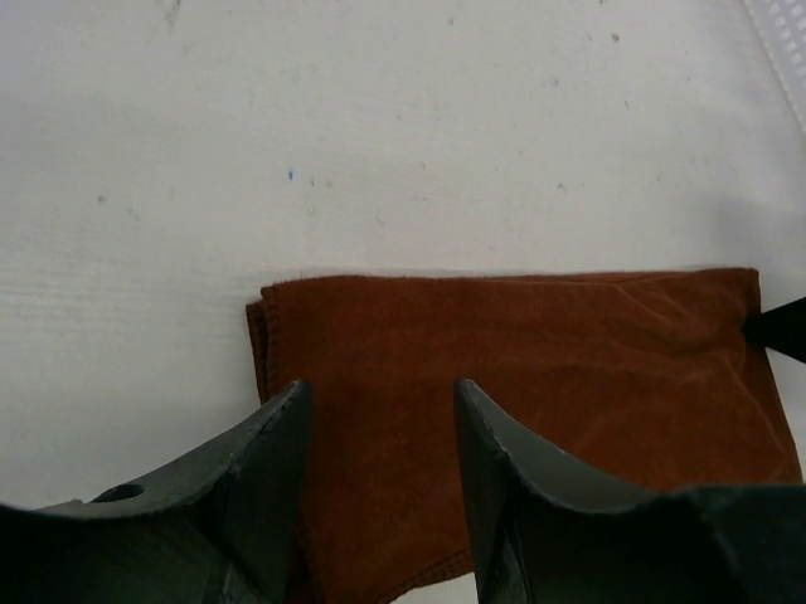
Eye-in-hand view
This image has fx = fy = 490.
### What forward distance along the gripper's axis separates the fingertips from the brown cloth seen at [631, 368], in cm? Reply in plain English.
Along where the gripper points, the separation between its tips and the brown cloth seen at [631, 368] is 7.7cm.

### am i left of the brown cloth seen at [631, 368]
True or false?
true

